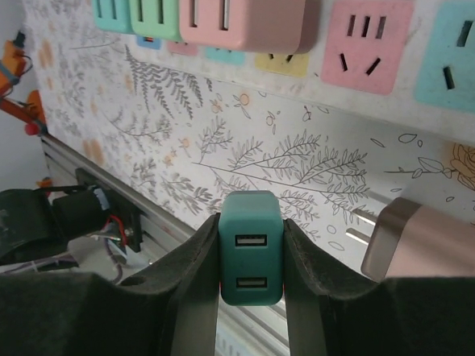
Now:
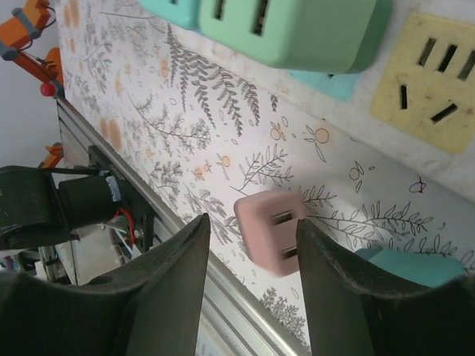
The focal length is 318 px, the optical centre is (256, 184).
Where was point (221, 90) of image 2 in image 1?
[172, 86]
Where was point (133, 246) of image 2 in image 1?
[126, 247]
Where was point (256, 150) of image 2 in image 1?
[204, 126]
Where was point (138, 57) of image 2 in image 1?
[106, 78]
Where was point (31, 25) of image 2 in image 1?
[10, 73]
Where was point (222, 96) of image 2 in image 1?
[173, 91]
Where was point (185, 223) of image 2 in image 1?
[165, 209]
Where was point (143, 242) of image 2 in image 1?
[134, 241]
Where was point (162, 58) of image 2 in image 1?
[125, 73]
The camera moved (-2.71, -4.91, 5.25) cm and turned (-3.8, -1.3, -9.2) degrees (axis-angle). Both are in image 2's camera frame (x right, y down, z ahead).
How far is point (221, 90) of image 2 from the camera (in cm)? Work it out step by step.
Match in image 1: (172, 86)
Lens distortion: small
Corrected for the turn = (172, 86) rotated by (3.8, 1.3, 9.2) degrees = (196, 51)
Parallax in y = 51 − 90 = -39 px
Pixels from centre = 51 − 184 = -133 px
Depth = (focal length × move down − pixels from centre × move ahead) / parallax = (318 × (-4.91) − (-133) × 5.25) / (-39) = (-1561.38 − (-698.25)) / (-39) = -863.13 / (-39) = 22.1 cm
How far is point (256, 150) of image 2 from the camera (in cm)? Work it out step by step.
Match in image 1: (204, 126)
Lens distortion: small
Corrected for the turn = (204, 126) rotated by (3.8, 1.3, 9.2) degrees = (222, 97)
Parallax in y = 97 − 150 = -53 px
Pixels from centre = 97 − 184 = -87 px
Depth = (focal length × move down − pixels from centre × move ahead) / parallax = (318 × (-4.91) − (-87) × 5.25) / (-53) = (-1561.38 − (-456.75)) / (-53) = -1104.63 / (-53) = 20.8 cm
